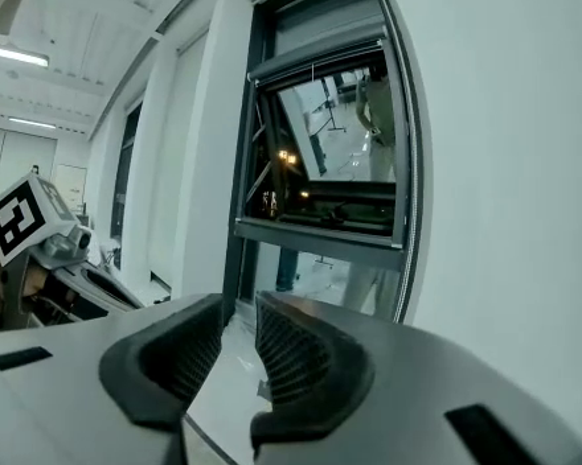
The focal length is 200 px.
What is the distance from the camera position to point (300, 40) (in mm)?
953

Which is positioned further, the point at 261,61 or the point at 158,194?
the point at 158,194

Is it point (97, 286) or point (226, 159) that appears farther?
point (226, 159)

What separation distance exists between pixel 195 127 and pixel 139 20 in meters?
1.544

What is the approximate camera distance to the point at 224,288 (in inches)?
39.77

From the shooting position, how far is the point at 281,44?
1.016m

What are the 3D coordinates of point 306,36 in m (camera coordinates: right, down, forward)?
(0.177, -1.221, 0.933)

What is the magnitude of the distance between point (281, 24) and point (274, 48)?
0.229 m

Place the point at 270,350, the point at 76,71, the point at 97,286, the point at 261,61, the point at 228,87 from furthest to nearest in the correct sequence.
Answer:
1. the point at 76,71
2. the point at 261,61
3. the point at 228,87
4. the point at 97,286
5. the point at 270,350

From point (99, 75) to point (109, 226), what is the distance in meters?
2.314

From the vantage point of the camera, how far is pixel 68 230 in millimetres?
134

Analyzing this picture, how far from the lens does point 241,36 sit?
2.544 feet

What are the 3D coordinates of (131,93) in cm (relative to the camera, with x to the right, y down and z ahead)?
(-207.0, -184.6, 170.2)

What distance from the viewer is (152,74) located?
1.113 metres

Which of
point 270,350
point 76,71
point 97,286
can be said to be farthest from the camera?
point 76,71

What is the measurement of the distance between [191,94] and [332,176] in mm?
1150

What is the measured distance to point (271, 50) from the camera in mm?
1003

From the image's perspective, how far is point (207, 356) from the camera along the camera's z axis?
0.092 metres

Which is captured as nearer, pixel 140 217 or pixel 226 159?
pixel 226 159

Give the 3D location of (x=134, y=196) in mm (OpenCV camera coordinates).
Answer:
(-1194, -246, 1218)

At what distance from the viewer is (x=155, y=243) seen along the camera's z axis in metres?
1.266

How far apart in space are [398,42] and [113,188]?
3.449m

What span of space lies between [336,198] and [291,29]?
1241mm
